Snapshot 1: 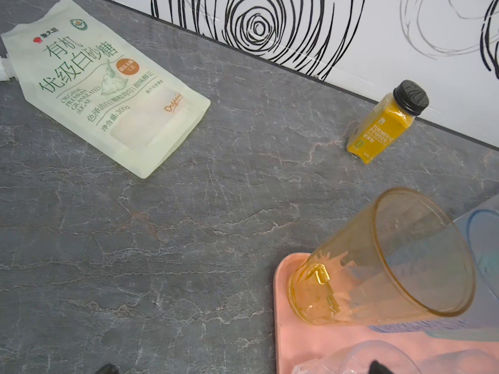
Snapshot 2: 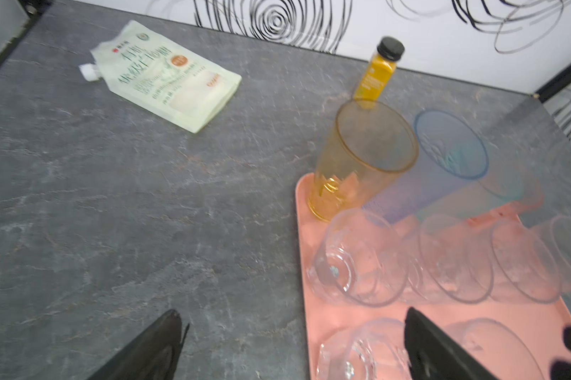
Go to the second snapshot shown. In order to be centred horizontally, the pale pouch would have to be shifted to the right.
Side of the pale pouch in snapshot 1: left.
